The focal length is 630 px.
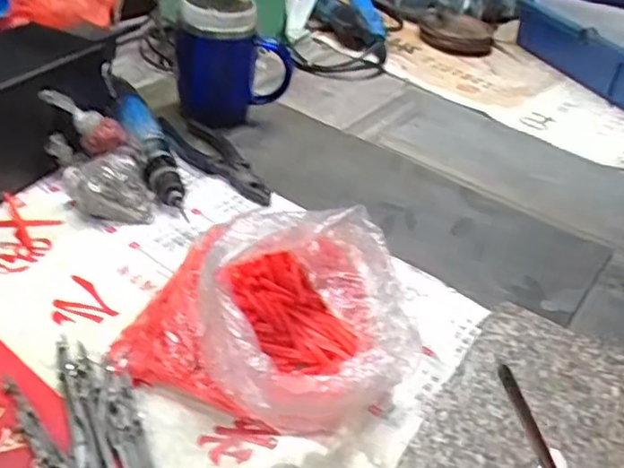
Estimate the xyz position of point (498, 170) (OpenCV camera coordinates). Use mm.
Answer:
(203, -69, 682)

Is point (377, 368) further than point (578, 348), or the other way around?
point (578, 348)

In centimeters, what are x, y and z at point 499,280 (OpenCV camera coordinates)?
(15.9, 3.9, 53.1)

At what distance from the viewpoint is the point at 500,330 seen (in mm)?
449

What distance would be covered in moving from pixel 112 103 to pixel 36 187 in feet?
0.410

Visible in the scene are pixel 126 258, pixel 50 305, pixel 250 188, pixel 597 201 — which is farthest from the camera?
pixel 597 201

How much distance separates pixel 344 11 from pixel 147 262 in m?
0.560

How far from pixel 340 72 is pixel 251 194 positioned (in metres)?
0.321

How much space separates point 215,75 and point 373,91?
0.221 meters

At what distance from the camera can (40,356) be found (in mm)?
420

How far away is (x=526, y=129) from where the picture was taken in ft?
2.566

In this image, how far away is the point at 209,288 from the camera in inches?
14.65

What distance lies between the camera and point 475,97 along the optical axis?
845mm

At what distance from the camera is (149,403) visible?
398 mm

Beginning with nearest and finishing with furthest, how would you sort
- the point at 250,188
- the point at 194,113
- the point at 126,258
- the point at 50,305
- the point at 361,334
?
the point at 361,334, the point at 50,305, the point at 126,258, the point at 250,188, the point at 194,113

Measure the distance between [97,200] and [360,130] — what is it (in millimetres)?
315

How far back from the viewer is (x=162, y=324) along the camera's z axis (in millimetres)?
407

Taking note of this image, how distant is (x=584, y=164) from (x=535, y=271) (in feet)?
0.762

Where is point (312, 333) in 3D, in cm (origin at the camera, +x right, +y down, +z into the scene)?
(0.0, 7.0, 43.8)

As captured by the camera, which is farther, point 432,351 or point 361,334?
point 432,351

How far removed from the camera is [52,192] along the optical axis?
562 mm

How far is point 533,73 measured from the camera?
0.920 metres

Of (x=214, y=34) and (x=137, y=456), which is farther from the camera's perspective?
(x=214, y=34)
